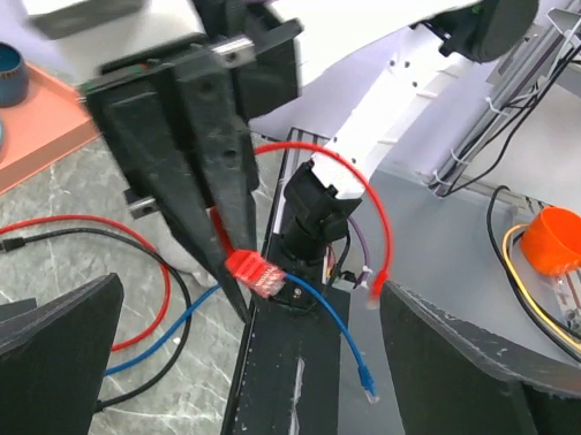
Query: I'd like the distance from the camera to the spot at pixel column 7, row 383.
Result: about 3.2 inches
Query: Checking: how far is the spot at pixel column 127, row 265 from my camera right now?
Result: about 21.9 inches
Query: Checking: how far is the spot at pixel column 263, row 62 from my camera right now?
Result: about 11.4 inches
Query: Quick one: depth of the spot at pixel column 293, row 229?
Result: about 24.2 inches
